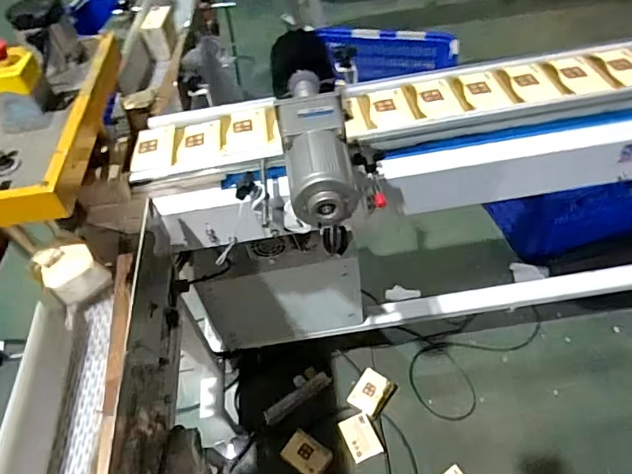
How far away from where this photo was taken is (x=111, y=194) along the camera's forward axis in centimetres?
82.0

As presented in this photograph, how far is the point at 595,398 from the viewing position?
1.362 meters

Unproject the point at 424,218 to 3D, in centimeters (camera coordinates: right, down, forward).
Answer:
(39.1, -6.7, 173.7)

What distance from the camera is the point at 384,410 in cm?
144.3

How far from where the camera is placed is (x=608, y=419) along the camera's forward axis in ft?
4.335

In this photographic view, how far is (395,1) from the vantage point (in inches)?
101.59

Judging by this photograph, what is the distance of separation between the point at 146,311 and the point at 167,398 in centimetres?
14.9

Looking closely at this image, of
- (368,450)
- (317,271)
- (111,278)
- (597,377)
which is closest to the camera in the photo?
(111,278)

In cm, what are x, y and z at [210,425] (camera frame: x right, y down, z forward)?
(-31.2, 55.7, 142.7)

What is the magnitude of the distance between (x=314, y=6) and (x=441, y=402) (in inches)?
67.55

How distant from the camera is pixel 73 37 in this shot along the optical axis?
2.682 feet

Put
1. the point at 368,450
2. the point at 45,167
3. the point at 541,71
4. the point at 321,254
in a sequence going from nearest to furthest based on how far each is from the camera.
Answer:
the point at 45,167, the point at 541,71, the point at 321,254, the point at 368,450

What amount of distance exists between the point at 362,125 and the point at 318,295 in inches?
21.00

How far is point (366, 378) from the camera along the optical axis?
1425 mm

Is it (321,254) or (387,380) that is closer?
(321,254)

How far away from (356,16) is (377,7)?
0.527 feet

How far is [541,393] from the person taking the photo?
4.681 feet

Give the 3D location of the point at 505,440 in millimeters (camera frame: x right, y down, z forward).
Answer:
(527, 567, 1344)

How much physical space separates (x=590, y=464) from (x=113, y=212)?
1.321m

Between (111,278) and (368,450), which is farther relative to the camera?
(368,450)

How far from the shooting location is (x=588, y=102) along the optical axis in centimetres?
82.1

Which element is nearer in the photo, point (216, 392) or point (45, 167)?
point (45, 167)

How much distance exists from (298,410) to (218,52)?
1.033 meters
